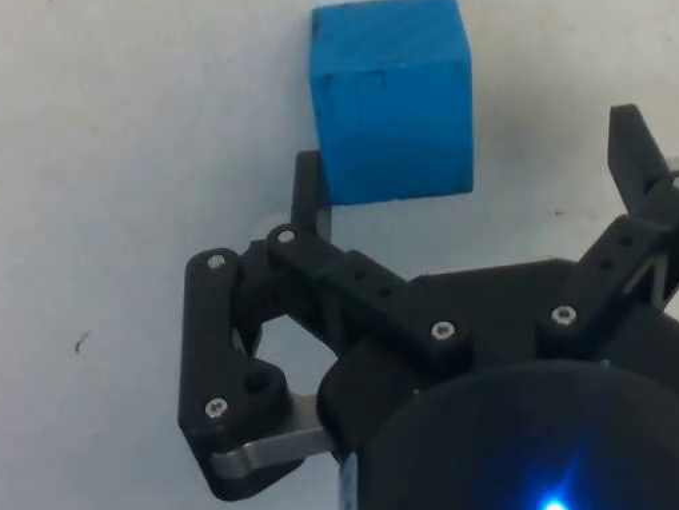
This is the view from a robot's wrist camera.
Distance of the spot at pixel (444, 142) from the lens in cm?
=> Around 25.1 centimeters.
Does the gap between the lens and the spot at pixel (514, 119) exceed 20 centimeters? Yes or no?
=> Yes.
How far back from the lens is the spot at pixel (163, 397) in cm?
=> Around 40.4 centimeters.
Depth estimate for the spot at pixel (71, 104), please. (in cm)
=> Around 30.2 centimeters.
Find the distance between the spot at pixel (223, 413) and the camera. (in cm)
=> Around 14.4 centimeters.
Compute the norm of the vector from the spot at pixel (223, 413) to the spot at pixel (444, 142). (in cm)
=> Around 13.5 centimeters.
Pick the nearer of the spot at pixel (112, 467) and the spot at pixel (582, 212).
=> The spot at pixel (582, 212).
